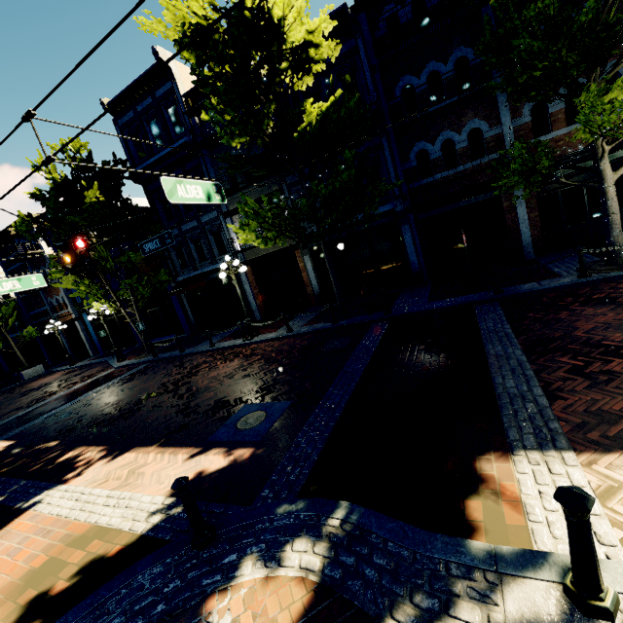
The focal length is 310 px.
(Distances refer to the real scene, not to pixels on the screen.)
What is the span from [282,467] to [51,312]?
102 ft

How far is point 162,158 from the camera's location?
688 inches

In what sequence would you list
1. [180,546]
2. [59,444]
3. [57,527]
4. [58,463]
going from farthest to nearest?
[59,444] → [58,463] → [57,527] → [180,546]

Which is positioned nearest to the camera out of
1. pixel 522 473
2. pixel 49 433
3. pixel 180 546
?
pixel 522 473

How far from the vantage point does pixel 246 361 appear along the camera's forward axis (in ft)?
35.7

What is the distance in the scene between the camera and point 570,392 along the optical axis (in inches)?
173

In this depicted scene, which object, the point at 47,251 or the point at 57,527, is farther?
the point at 47,251

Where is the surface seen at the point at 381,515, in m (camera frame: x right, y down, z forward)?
(0.73, 2.15, 3.29)

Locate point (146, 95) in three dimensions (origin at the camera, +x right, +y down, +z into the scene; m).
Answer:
(-8.96, -11.71, 16.92)

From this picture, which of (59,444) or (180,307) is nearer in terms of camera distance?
(59,444)

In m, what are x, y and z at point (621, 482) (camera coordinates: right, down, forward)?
(2.98, 1.64, 2.99)

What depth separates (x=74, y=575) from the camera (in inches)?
154

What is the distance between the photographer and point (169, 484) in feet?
17.1

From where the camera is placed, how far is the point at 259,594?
2.99 m

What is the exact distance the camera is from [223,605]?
2.99 m

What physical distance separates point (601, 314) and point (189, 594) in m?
8.31

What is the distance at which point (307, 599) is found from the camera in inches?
110

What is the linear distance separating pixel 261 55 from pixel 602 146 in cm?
867

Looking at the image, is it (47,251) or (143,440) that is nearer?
(143,440)

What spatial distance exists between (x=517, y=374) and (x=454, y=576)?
3.70m

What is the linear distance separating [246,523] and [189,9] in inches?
421

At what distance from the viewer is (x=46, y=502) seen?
5.80m

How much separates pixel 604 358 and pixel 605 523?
10.7 ft
